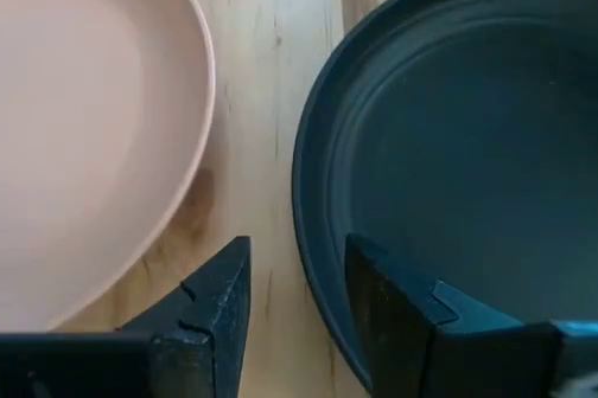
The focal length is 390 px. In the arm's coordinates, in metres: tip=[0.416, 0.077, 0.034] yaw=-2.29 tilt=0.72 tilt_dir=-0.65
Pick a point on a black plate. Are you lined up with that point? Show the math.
Black plate: at (464, 147)
Going straight down, the gripper lands at: (299, 260)
Error right in the image: about 0.069 m
Error up in the image: about 0.049 m
Image right, in the arm's axes = (cos(yaw), sin(yaw)) = (cos(-2.29), sin(-2.29)) = (-0.659, -0.752)
Image up, in the arm's axes = (-sin(yaw), cos(yaw)) = (0.752, -0.659)
Move = error right * image right + error up * image up = 0.069 * (-0.659, -0.752) + 0.049 * (0.752, -0.659) = (-0.009, -0.084) m
Target = tip + move = (0.416, 0.077) + (-0.009, -0.084) = (0.407, -0.007) m
Length of the move = sqrt((-0.009)^2 + (-0.084)^2) = 0.084 m
Lined up (within 0.02 m)? 0.084 >= 0.02, so no
